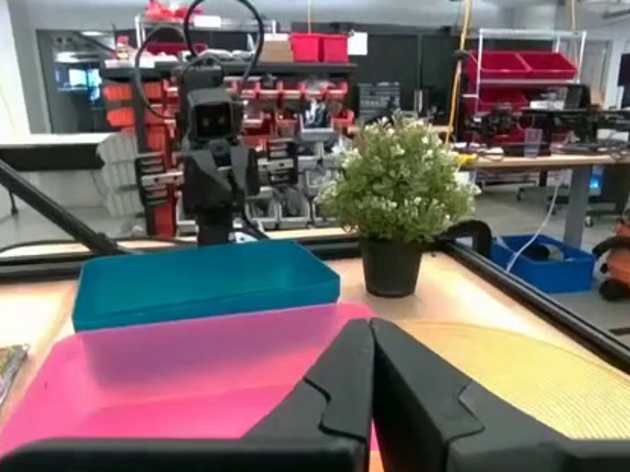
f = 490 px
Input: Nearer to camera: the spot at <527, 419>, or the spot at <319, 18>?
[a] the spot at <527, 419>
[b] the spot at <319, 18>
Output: a
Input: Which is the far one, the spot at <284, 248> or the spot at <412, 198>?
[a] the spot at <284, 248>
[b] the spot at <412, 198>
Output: a
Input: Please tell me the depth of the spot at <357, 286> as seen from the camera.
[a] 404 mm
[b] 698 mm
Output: b
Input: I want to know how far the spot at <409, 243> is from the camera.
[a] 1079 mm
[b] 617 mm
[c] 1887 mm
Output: b
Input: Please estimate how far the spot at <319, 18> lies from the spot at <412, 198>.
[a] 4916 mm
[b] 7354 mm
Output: a
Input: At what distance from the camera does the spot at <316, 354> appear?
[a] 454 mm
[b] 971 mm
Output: a
